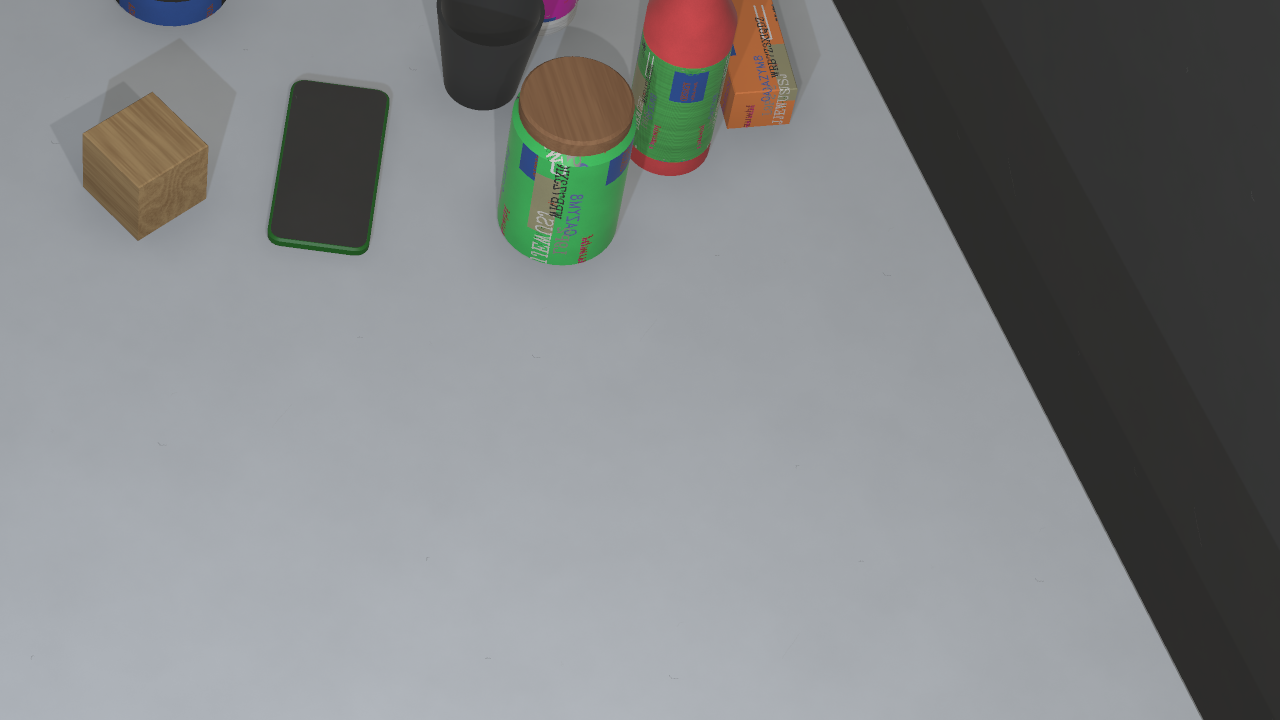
the depth at the jar seen at x=566, y=160? Round it. Reply in plain English.
=> The jar seen at x=566, y=160 sits 2.3 m from the camera.
the depth at the cube seen at x=145, y=166? Round it. Reply in plain English.
=> The cube seen at x=145, y=166 sits 2.4 m from the camera.
the depth at the cup seen at x=486, y=48? Round it. Reply in plain English.
=> The cup seen at x=486, y=48 sits 2.4 m from the camera.
the depth at the spot at x=1102, y=491? Round it. Reply in plain English.
=> The spot at x=1102, y=491 sits 2.8 m from the camera.
the depth at the phone seen at x=329, y=168? Round it. Reply in plain English.
=> The phone seen at x=329, y=168 sits 2.4 m from the camera.
